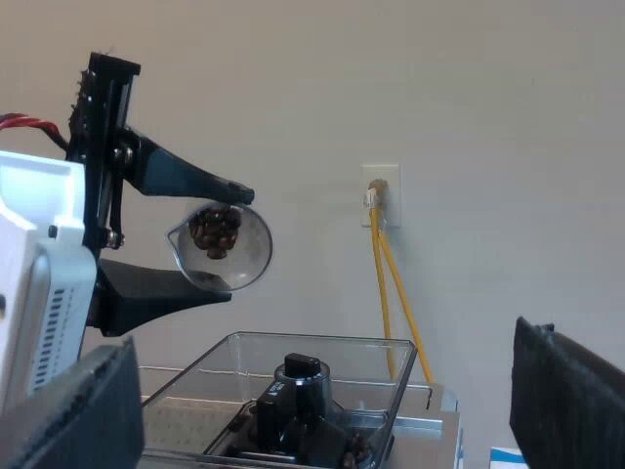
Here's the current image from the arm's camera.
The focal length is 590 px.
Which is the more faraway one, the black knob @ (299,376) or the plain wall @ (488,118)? plain wall
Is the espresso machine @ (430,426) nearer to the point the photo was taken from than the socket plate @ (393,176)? yes
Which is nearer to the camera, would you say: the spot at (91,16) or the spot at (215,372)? spot at (215,372)
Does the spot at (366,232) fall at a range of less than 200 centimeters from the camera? yes
